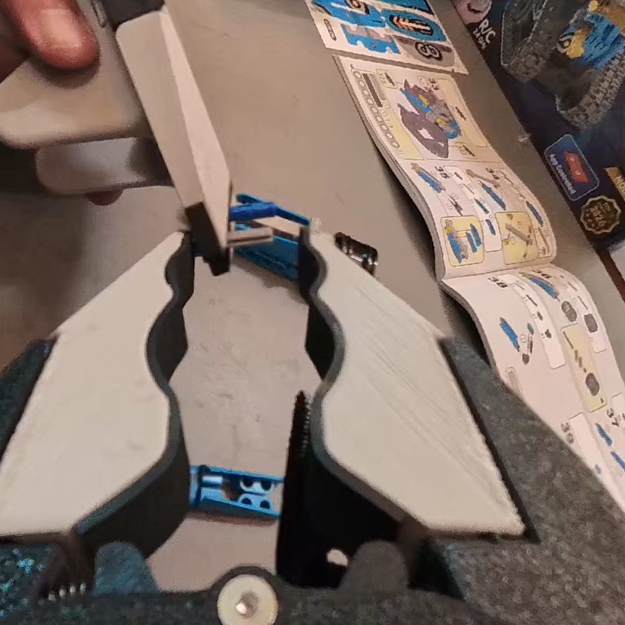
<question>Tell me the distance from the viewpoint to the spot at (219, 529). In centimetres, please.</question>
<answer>19.3 centimeters</answer>
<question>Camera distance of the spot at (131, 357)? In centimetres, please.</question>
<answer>8.6 centimeters</answer>
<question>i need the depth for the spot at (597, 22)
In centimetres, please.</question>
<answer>41.1 centimeters</answer>
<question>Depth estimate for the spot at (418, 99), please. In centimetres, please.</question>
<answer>39.5 centimeters</answer>
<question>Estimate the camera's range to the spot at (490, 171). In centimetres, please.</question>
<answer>39.0 centimeters</answer>
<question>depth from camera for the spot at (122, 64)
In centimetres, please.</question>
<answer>12.9 centimeters</answer>
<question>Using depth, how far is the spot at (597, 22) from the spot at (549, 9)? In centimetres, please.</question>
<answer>4.6 centimeters</answer>
